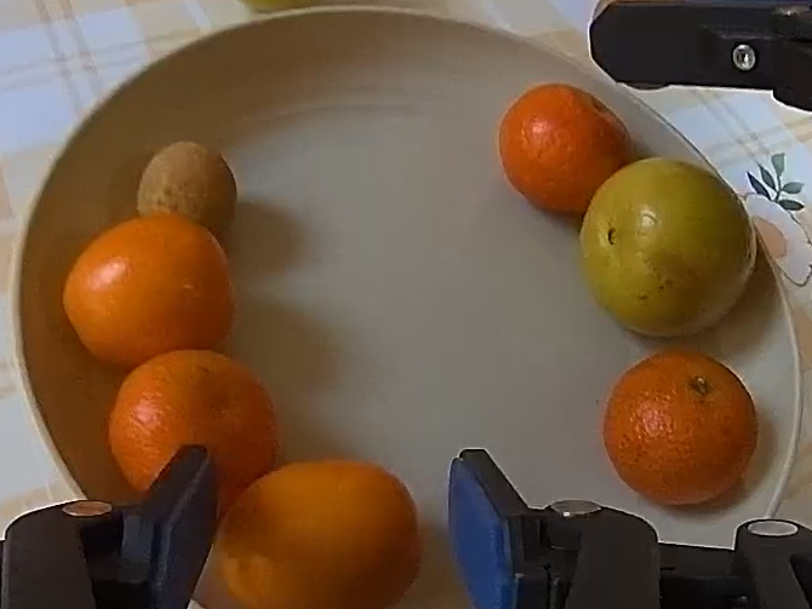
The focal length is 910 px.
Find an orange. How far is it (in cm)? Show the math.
Location: (146, 289)
Edge pixels: (64, 310), (227, 267)
Span in pixels = √((227 − 64)² + (310 − 267)²) = 169 px
Physical span ≈ 3.8 cm
Distance from the camera = focal length × physical span ÷ span in pixels = 910 × 3.8 ÷ 169 = 20.5 cm
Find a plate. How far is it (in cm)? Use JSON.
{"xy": [415, 316], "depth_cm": 23.5}
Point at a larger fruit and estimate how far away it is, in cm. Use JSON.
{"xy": [663, 235], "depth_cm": 21.4}
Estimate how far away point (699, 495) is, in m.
0.192
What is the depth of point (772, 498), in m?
0.188
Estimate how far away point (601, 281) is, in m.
0.228
